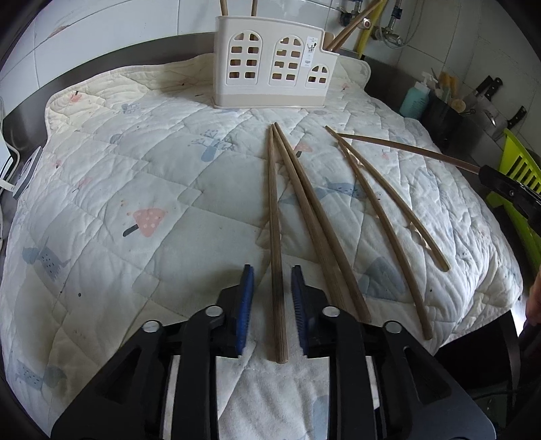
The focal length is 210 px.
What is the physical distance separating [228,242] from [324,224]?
7.4 centimetres

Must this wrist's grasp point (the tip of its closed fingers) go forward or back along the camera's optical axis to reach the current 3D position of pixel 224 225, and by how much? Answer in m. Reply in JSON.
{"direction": "forward", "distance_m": 0.019}

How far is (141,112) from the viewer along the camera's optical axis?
0.244m

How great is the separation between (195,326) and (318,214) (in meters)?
0.127

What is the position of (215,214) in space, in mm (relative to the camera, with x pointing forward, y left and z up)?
(154, 43, 4)

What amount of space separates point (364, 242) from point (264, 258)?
0.273 ft

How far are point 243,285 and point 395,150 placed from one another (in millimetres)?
303

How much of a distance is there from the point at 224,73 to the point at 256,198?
196 millimetres

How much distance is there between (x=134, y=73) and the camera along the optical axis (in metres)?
0.241

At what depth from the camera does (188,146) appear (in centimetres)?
20.1

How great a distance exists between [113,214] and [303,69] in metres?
0.304

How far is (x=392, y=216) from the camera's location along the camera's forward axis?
181 millimetres

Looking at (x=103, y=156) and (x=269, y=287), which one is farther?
(x=103, y=156)

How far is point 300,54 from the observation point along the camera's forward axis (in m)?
0.227

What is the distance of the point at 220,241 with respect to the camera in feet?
0.463

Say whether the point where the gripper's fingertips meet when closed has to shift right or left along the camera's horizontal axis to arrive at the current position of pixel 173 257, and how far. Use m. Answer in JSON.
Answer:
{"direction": "left", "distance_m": 0.066}

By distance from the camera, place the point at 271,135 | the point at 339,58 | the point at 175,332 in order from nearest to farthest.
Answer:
the point at 175,332
the point at 271,135
the point at 339,58

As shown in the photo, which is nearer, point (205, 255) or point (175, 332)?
point (175, 332)

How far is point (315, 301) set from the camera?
83 mm

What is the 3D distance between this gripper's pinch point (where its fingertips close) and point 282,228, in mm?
38

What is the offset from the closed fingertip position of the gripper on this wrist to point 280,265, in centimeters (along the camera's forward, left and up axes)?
(0.5, -0.6, 0.4)

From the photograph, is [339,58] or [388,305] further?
[339,58]

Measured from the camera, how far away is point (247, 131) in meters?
0.232

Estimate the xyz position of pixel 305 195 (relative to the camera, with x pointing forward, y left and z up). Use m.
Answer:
(0.175, -0.028, 0.020)

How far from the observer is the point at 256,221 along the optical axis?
156mm

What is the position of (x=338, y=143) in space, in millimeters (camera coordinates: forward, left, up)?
(244, -85, 96)

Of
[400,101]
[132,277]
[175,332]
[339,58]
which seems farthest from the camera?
[400,101]
